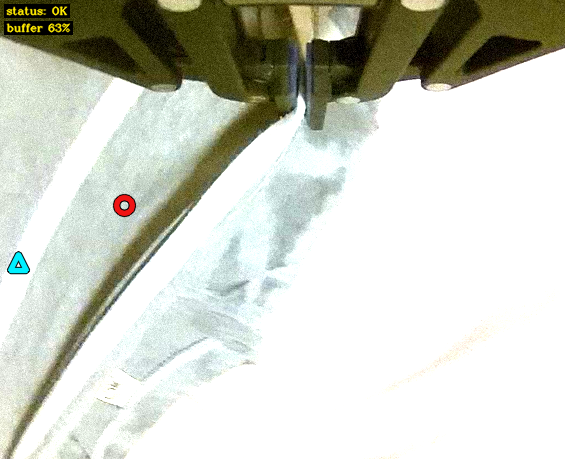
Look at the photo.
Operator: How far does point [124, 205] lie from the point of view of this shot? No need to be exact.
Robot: I'd estimate 182 mm.
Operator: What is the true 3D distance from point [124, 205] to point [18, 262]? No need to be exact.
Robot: I'd say 69 mm.
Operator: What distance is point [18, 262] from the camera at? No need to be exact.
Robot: It's roughly 182 mm from the lens.
